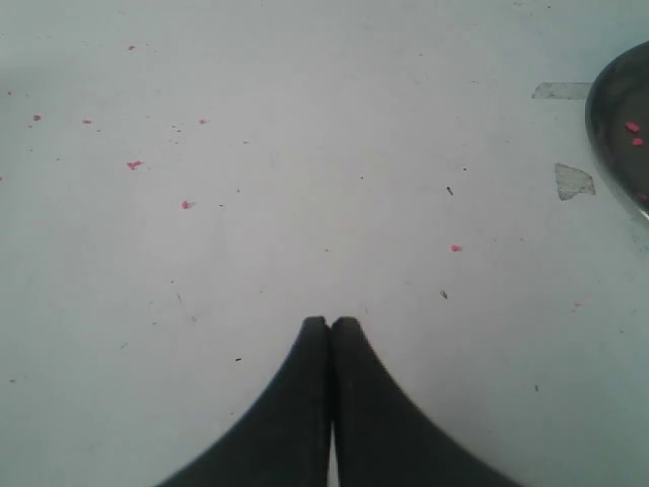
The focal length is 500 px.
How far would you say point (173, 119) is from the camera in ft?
1.27

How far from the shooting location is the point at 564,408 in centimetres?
22.8

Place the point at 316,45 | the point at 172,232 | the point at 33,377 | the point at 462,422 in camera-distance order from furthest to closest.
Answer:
the point at 316,45 > the point at 172,232 > the point at 33,377 > the point at 462,422

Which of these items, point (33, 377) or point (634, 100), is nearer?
point (33, 377)

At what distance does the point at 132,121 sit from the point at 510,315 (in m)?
0.31

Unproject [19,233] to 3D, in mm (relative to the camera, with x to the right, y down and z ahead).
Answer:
(-198, 8, 329)

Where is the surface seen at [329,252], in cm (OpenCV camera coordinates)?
(0.4, 1.8, 29.1)

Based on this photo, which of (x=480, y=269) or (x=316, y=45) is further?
(x=316, y=45)

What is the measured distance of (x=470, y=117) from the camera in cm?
35.2

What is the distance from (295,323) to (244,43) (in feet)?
0.96

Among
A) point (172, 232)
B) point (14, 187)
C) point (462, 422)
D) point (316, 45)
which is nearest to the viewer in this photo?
point (462, 422)

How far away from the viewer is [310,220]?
12.10 inches

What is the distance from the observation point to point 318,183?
12.87 inches

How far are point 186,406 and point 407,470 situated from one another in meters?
0.21

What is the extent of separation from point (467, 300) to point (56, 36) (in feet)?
1.56

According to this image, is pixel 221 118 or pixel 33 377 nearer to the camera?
pixel 33 377

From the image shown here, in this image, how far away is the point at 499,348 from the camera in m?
0.25

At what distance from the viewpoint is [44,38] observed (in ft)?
1.66

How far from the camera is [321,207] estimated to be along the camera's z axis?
0.31m

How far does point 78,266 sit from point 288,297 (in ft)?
0.44

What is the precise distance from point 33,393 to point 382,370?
0.792 ft

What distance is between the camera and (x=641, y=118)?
328mm

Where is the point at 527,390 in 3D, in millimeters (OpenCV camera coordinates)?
(95, 78, 233)
